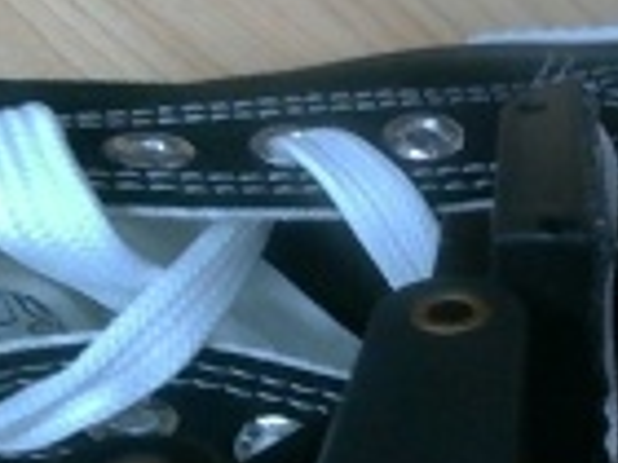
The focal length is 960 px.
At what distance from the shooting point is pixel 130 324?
0.344ft

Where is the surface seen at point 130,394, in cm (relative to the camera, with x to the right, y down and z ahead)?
(-1.7, 1.6, 10.5)

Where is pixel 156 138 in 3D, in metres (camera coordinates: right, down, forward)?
(-0.015, -0.010, 0.105)

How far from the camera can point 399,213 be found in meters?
0.099

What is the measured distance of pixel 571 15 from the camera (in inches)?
6.76

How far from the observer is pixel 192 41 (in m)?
0.189

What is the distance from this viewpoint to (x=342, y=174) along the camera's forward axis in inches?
3.98

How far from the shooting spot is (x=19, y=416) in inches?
4.11

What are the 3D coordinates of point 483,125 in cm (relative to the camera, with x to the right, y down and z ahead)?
(2.0, -1.2, 10.9)

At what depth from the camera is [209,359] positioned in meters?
0.110

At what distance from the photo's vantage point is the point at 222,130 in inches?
4.22

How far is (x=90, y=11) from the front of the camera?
0.196 m
